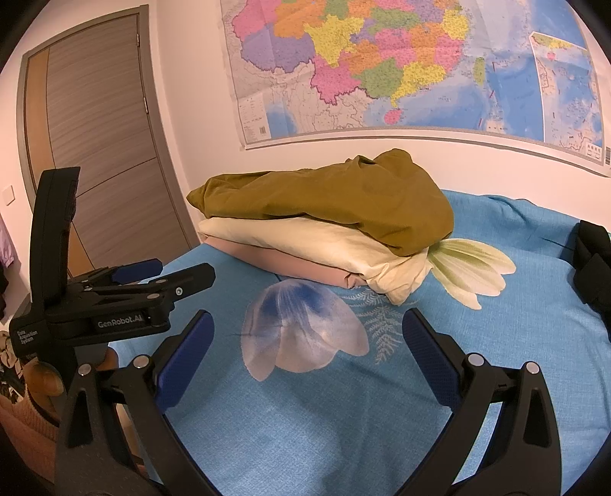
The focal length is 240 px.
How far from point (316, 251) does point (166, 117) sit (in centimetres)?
130.3

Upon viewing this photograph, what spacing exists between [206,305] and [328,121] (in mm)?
423

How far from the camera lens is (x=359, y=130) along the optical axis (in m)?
0.42

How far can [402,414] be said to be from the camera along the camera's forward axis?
5.20 inches

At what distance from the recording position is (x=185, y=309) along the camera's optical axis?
0.28 metres

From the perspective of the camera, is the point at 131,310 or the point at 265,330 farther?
the point at 265,330

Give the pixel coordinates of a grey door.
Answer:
(99, 153)

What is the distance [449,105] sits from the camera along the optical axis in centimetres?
27.4

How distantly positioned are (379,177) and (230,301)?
241 mm

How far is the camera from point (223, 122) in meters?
0.70

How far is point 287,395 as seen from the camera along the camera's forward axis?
0.551 ft

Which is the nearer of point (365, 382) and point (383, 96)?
point (365, 382)

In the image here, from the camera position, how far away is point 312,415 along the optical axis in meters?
0.15

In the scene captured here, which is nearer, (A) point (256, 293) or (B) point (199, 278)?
(B) point (199, 278)

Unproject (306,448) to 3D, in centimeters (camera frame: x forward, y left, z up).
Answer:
(12.4, 0.0, -14.4)

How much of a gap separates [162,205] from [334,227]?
48.45 inches

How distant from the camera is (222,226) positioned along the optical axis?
37.4 centimetres

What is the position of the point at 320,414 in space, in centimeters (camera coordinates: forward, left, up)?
(14.9, -1.0, -12.7)
